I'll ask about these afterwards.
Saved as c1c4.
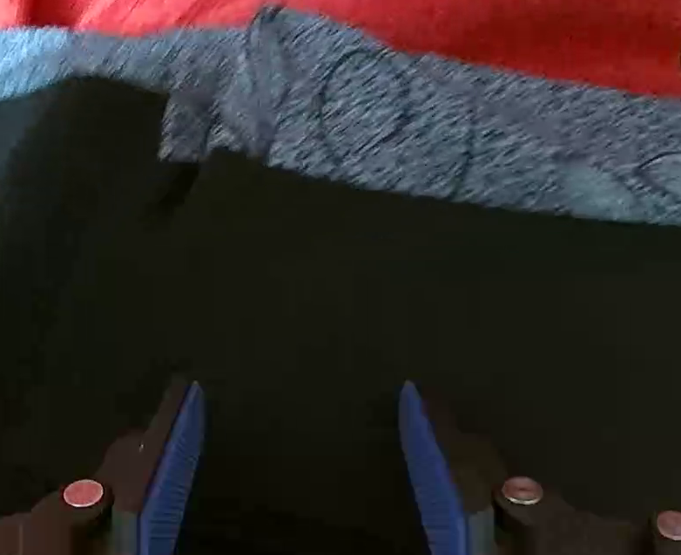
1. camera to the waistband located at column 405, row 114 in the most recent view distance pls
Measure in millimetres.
approx. 135 millimetres
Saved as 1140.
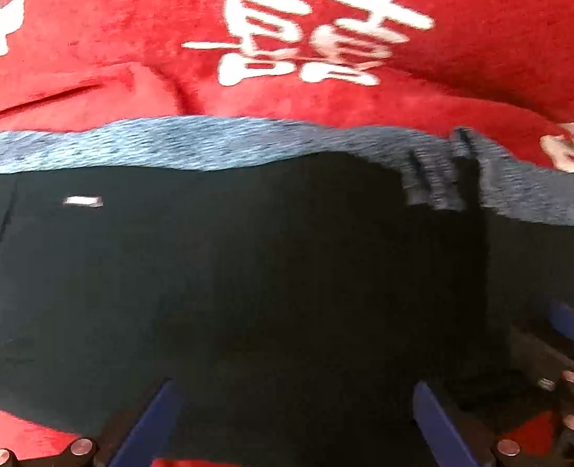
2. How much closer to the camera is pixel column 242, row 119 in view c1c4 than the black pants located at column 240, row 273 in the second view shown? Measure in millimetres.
29 millimetres
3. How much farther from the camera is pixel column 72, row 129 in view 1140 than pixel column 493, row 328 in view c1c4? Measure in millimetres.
83 millimetres
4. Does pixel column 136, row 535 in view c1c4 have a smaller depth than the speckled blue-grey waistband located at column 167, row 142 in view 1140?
yes
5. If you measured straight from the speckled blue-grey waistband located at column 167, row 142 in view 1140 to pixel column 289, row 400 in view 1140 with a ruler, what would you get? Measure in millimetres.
approx. 155 millimetres
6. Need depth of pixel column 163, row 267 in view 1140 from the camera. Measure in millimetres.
approx. 160 millimetres
